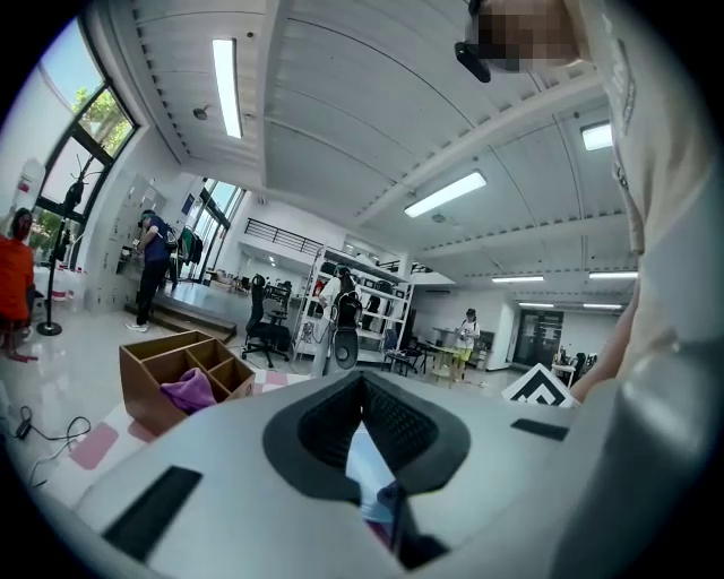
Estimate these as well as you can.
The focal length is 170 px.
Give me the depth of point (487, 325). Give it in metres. Point (487, 325) sits about 4.397 m away.
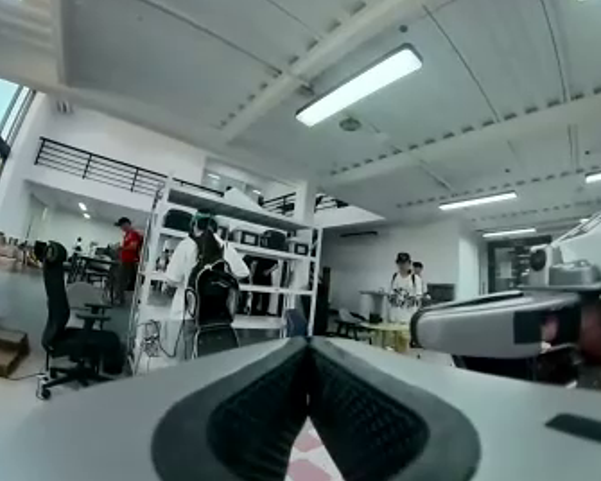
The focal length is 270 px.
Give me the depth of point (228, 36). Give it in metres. Point (228, 36) sits about 1.747 m away.
